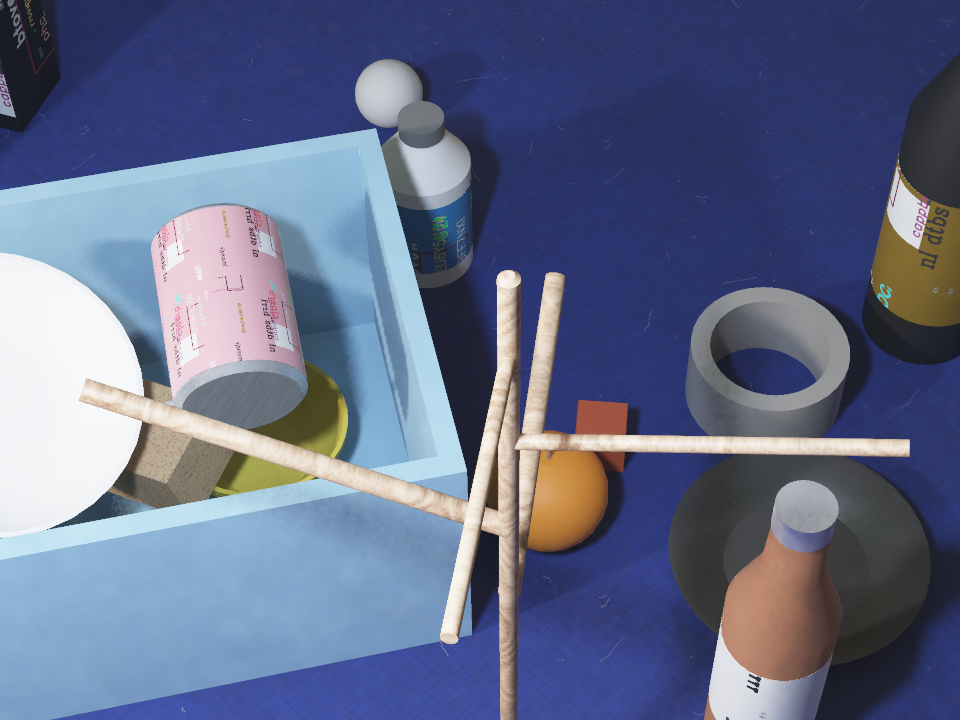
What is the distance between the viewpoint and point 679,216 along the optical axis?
51.29 inches

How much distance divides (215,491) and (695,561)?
0.958 ft

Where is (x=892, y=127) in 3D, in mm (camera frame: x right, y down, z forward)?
(303, -171, 1355)

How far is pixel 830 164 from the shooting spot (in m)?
1.33

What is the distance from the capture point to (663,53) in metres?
1.41

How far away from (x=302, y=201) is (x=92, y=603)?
0.29 metres

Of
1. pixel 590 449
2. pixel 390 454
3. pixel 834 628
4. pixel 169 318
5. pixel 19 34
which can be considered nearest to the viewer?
pixel 590 449

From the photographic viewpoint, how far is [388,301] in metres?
1.10

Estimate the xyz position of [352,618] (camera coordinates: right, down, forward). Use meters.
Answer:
(-0.073, 0.147, 1.052)

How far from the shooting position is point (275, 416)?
1034mm

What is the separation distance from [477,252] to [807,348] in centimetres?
23.9

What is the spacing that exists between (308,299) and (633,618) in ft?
0.99

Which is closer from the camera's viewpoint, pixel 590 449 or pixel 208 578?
pixel 590 449

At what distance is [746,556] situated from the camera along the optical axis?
1123 millimetres

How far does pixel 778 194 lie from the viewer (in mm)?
1315

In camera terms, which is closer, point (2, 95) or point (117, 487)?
point (117, 487)

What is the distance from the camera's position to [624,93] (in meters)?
1.38
